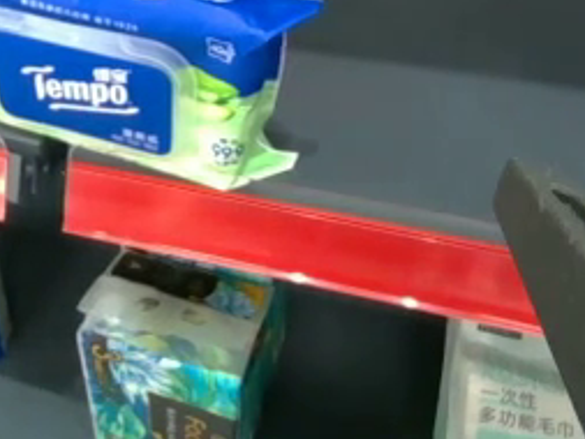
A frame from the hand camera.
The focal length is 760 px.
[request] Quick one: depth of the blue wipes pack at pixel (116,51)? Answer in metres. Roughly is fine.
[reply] around 0.36 metres
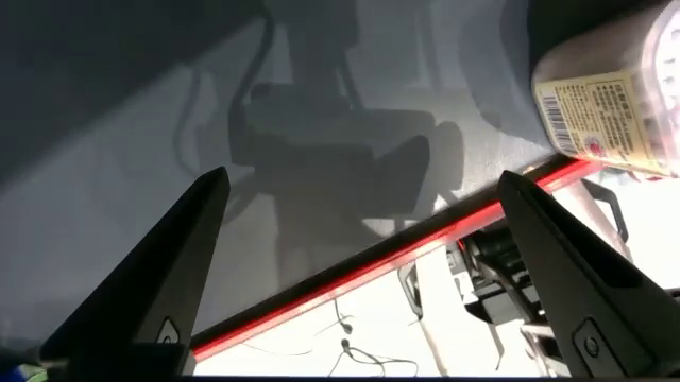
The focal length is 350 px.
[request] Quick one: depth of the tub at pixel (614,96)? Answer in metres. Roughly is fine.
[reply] around 0.12 metres
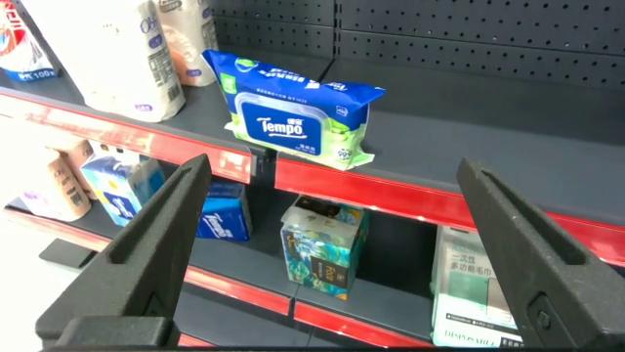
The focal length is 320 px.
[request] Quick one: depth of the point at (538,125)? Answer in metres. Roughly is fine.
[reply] around 0.44 metres
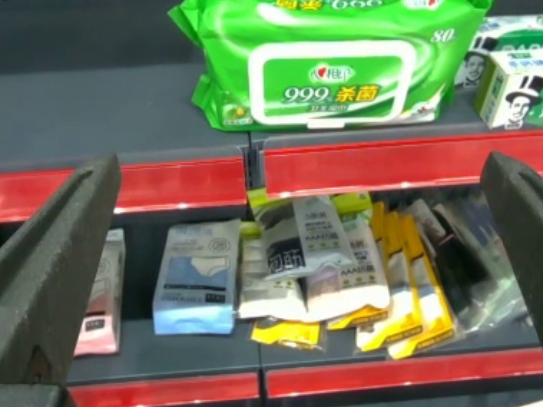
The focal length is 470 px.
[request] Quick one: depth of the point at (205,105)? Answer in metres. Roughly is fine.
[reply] around 0.35 metres
